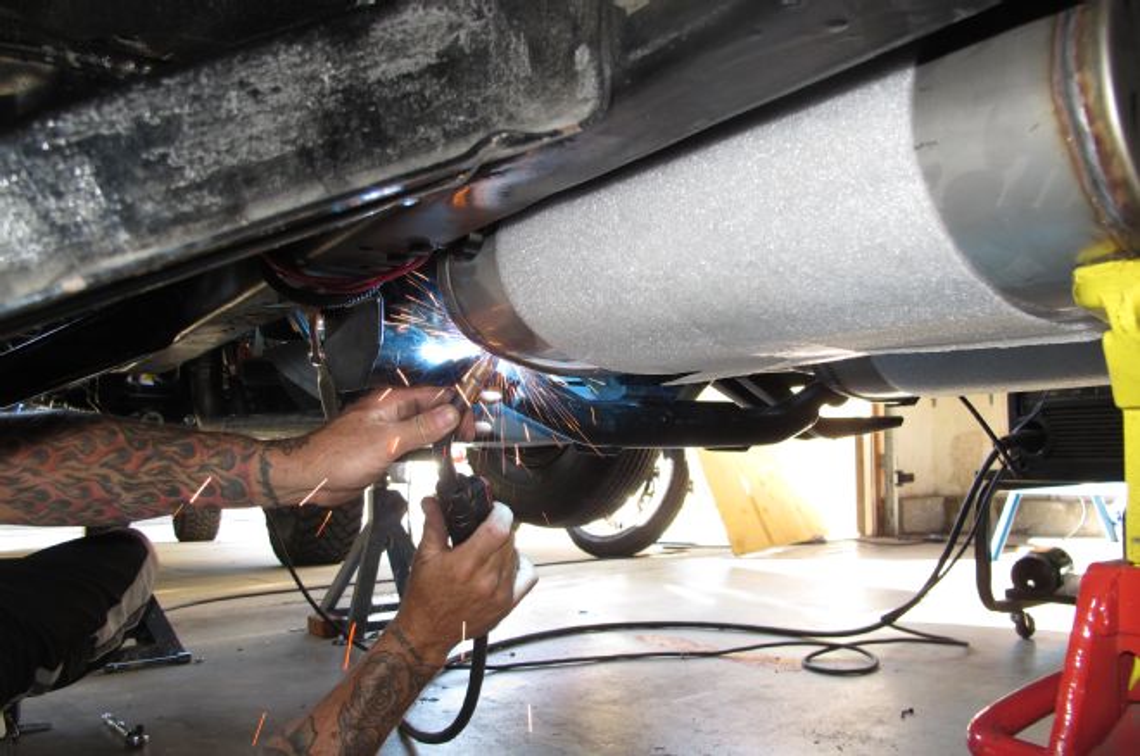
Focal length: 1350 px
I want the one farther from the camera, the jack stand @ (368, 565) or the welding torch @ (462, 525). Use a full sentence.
Measured from the camera, the farther of the jack stand @ (368, 565) and the welding torch @ (462, 525) is the jack stand.
